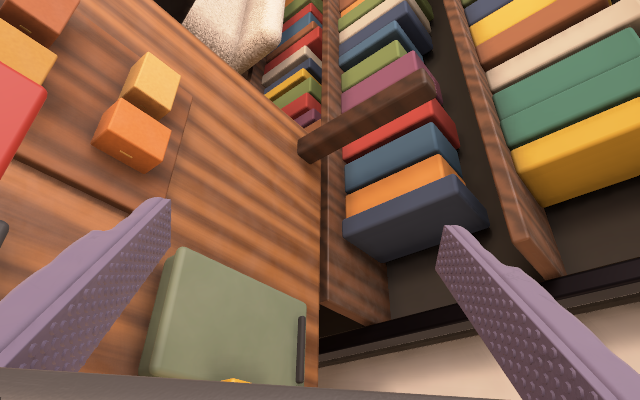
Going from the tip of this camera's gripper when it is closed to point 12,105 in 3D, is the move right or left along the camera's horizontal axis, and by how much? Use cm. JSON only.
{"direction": "left", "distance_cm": 19.1}

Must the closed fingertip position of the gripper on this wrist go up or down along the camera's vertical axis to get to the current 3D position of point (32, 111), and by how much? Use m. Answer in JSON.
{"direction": "up", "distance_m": 0.076}

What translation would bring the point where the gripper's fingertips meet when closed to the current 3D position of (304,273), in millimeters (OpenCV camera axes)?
(-24, 124, 618)

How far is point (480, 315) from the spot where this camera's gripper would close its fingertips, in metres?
0.084

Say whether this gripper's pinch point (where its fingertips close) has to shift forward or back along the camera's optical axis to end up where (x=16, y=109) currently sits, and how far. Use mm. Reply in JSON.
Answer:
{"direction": "forward", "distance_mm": 70}

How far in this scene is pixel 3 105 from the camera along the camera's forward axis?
0.272 meters

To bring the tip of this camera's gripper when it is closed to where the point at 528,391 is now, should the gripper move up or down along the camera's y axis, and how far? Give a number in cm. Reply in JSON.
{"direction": "down", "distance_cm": 4.0}

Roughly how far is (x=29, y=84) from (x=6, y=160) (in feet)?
0.199

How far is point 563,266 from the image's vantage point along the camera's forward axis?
2.698 ft

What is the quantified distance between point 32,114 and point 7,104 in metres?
0.015

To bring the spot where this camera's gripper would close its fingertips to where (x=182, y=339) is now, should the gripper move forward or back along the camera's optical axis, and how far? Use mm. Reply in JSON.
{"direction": "forward", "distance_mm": 298}

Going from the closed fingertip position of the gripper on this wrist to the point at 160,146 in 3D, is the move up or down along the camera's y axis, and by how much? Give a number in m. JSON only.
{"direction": "up", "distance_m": 0.090}

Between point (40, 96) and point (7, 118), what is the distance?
0.031 m

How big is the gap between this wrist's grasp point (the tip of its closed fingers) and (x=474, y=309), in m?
0.081

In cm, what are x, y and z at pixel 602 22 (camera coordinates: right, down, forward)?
(53.7, -33.8, 82.1)

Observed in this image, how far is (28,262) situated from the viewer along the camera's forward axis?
46.0 cm

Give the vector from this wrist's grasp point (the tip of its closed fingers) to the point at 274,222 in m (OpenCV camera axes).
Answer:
(-0.080, 0.025, 0.603)

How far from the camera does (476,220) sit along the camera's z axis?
914 millimetres

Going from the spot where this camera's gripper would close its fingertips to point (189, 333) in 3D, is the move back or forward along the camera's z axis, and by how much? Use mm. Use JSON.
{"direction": "forward", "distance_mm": 308}

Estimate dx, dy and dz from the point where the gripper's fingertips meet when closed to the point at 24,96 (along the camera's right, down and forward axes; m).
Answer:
(-0.189, -0.085, 0.077)
